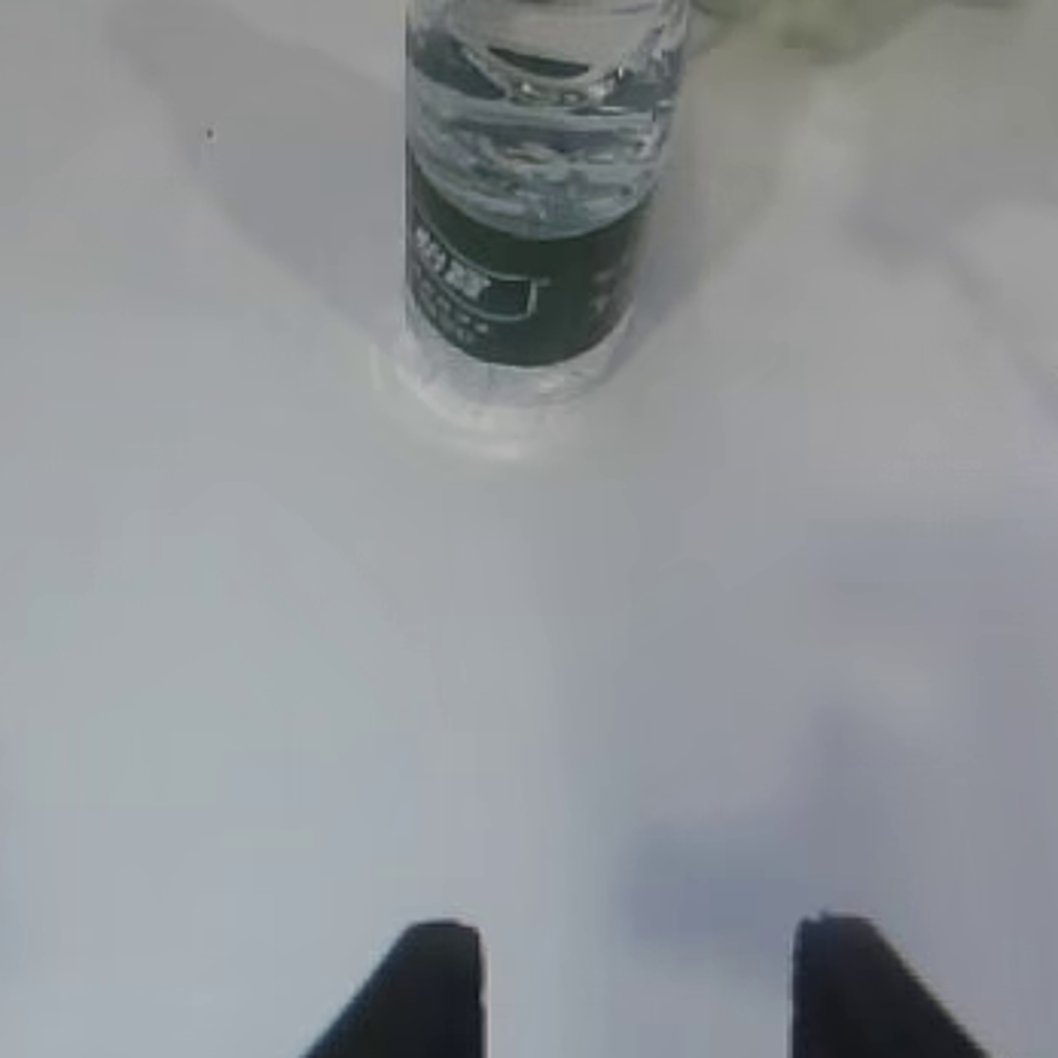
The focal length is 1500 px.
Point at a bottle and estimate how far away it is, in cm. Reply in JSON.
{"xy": [544, 166], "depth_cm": 30.9}
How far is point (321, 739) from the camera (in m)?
0.362
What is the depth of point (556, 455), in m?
0.397
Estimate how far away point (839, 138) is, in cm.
44.8
